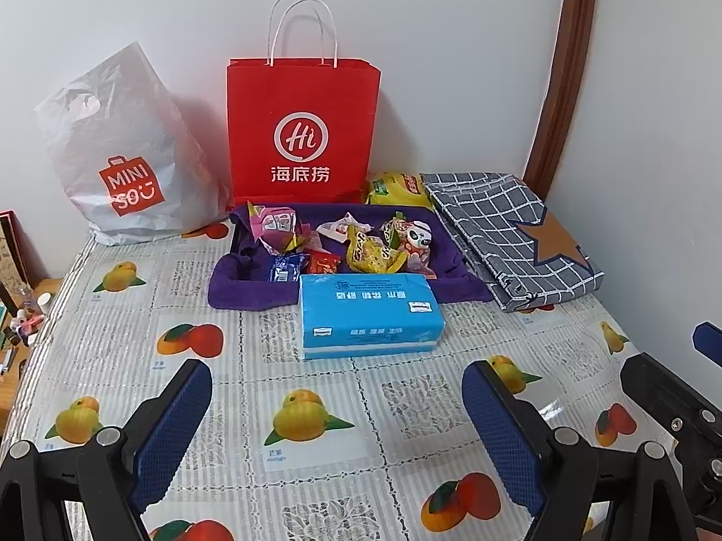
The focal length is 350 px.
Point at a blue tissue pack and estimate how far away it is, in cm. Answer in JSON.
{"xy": [350, 314], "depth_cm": 36.5}
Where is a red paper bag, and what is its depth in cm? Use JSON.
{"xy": [300, 119], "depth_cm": 50.2}
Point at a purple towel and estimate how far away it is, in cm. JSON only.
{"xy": [240, 286], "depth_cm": 42.0}
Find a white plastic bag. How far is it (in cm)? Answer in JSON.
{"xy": [123, 150], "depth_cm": 41.4}
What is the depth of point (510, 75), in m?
0.605
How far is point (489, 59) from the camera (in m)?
0.578
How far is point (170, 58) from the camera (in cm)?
47.6
